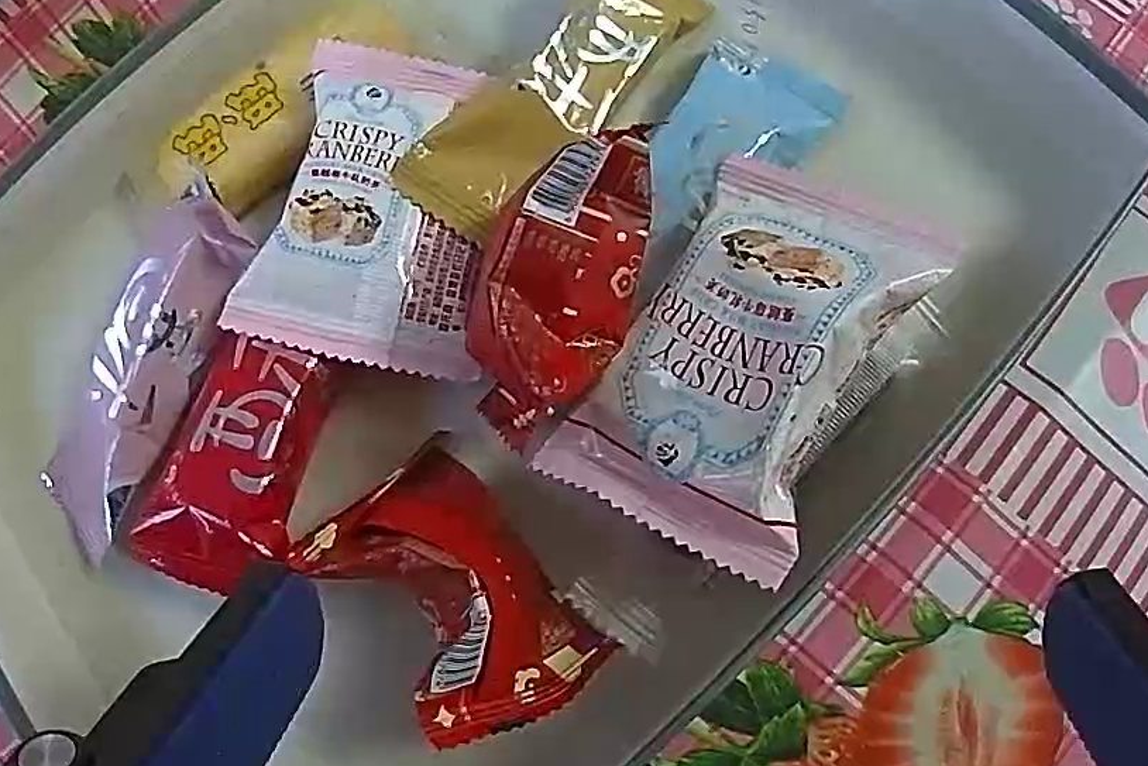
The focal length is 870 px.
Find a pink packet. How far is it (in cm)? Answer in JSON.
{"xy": [790, 282], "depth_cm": 16.1}
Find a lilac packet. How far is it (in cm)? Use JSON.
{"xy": [147, 359], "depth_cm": 16.8}
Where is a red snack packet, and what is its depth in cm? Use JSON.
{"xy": [515, 659], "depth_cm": 14.6}
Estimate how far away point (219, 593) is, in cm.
15.8
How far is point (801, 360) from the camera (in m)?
0.151
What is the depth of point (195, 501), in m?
0.157
